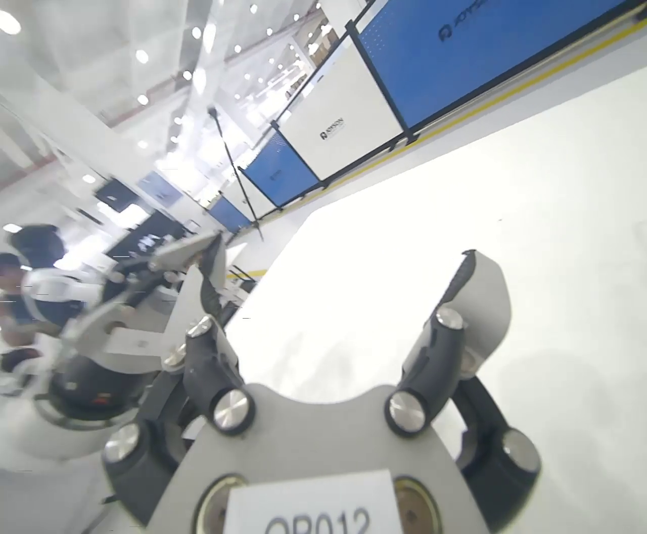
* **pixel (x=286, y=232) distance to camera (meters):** 3.1
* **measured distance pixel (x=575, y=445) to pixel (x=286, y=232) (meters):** 3.1
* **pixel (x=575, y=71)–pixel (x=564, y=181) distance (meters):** 1.9
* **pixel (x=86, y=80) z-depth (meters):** 4.2
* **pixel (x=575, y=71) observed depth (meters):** 1.3
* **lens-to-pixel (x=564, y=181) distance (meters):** 0.2
